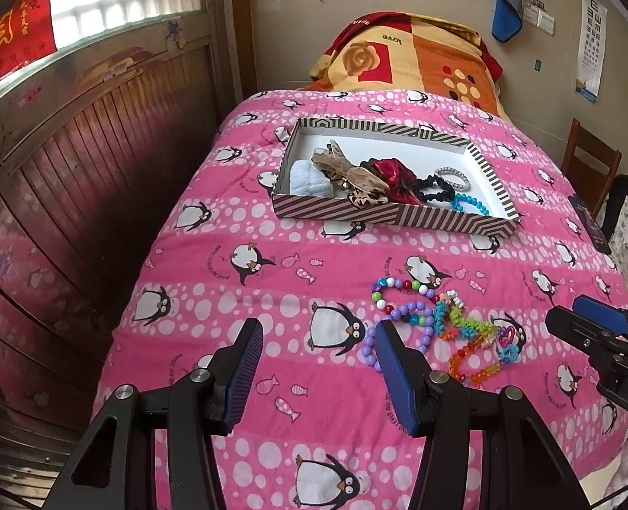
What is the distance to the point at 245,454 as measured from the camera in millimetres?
161

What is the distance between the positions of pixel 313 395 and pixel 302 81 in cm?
91.6

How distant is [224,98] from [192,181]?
475 millimetres

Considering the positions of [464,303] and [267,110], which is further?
[267,110]

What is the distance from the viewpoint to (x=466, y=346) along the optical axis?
21.1cm

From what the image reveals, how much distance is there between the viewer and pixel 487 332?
8.35 inches

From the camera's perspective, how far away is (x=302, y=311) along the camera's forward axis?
0.800 ft

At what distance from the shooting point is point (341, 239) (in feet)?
0.982

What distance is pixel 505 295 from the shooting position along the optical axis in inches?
9.79

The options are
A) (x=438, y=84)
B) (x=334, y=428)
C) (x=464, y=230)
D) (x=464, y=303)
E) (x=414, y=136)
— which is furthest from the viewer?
(x=438, y=84)

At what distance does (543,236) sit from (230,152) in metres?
0.535

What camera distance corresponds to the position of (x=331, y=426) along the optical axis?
7.02 inches

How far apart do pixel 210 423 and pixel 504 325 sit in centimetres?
28.9

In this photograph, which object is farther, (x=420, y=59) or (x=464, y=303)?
(x=420, y=59)

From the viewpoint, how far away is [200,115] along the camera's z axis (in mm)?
569

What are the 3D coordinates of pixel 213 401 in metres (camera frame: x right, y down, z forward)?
(-0.031, 0.044, 0.068)

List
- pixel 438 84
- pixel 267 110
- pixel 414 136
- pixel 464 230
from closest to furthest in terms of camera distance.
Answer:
1. pixel 464 230
2. pixel 414 136
3. pixel 267 110
4. pixel 438 84

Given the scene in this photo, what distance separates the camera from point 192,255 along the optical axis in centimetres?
28.4

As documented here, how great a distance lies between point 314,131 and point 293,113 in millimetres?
96

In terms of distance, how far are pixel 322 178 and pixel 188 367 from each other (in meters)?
0.243

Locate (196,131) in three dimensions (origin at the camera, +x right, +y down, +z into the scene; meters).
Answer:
(-0.295, -0.312, 0.574)

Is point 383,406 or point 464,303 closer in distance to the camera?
point 383,406

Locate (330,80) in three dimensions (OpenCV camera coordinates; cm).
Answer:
(4.3, -48.2, 62.0)
